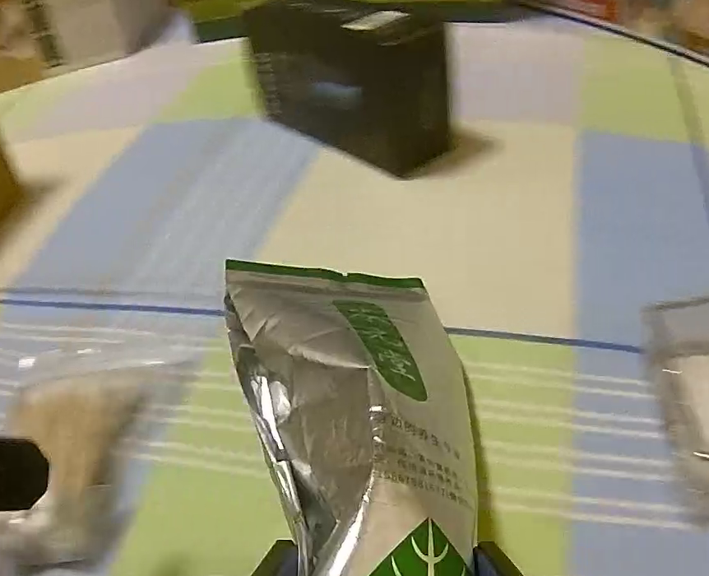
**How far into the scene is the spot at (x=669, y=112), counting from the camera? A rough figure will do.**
~14 in

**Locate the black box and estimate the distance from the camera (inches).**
(x=354, y=77), 12 in

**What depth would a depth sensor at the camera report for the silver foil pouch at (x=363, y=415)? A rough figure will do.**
~5 in

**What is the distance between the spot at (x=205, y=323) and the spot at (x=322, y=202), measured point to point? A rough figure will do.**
~4 in

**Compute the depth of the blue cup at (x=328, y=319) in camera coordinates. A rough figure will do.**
Not visible

